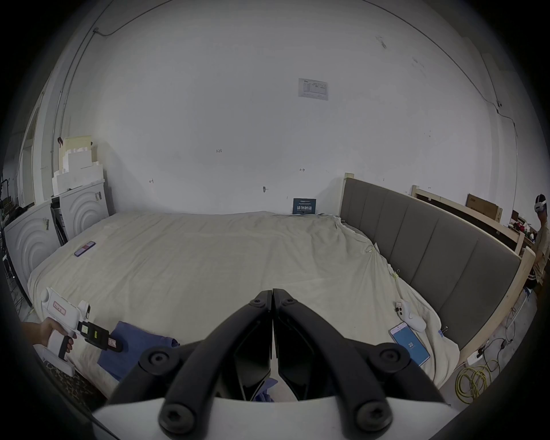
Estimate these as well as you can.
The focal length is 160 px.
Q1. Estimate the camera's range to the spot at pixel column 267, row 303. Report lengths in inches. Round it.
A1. 3 inches.

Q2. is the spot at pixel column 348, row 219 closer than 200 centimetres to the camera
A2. Yes.

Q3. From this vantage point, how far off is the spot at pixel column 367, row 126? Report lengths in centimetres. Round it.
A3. 104 centimetres.

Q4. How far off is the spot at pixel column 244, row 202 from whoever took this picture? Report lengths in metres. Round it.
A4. 1.22 metres.

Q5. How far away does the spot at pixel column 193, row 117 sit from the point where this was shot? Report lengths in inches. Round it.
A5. 38 inches.

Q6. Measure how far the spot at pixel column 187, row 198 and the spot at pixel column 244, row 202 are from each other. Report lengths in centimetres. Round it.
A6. 48 centimetres.

